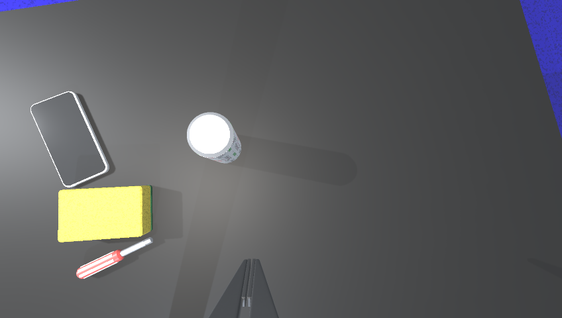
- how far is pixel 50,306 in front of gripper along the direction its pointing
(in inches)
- 7.9 inches
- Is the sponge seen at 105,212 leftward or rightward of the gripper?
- left
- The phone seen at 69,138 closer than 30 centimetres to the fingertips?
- no
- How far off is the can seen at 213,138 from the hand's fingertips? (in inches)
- 7.0 inches
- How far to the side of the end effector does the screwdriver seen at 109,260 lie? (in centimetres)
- 23.7 centimetres left
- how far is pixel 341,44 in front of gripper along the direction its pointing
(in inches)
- 14.3 inches
